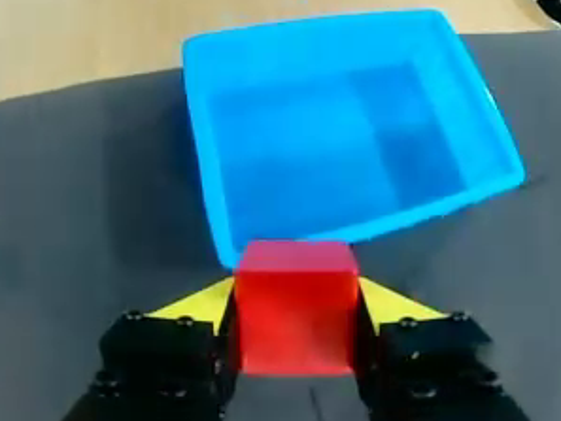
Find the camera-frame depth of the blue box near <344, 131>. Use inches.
12.9
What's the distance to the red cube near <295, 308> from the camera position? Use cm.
10.8
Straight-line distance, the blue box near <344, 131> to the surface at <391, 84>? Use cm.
7.2
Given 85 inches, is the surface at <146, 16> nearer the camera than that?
yes
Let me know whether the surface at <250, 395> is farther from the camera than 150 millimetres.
yes
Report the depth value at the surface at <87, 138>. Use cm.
31.5
